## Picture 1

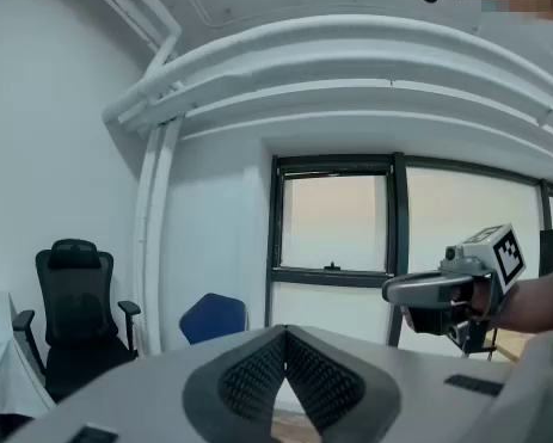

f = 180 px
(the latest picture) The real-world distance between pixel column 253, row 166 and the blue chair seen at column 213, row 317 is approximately 91 centimeters.
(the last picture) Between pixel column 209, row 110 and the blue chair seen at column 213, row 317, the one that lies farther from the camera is pixel column 209, row 110.
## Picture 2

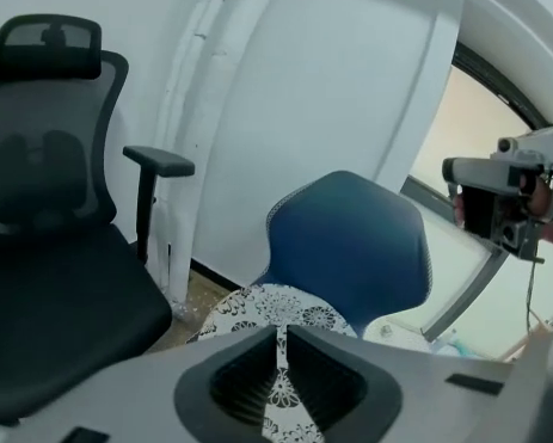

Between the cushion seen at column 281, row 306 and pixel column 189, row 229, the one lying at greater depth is pixel column 189, row 229.
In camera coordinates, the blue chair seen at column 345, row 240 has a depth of 45 centimeters.
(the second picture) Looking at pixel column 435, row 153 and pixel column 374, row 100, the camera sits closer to pixel column 374, row 100.
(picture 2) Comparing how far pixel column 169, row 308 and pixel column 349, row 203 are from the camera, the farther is pixel column 349, row 203.
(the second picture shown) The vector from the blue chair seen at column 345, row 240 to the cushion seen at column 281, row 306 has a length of 24 centimeters.
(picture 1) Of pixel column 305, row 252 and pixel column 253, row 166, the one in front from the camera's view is pixel column 253, row 166.
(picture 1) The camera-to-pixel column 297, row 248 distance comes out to 133 centimeters.
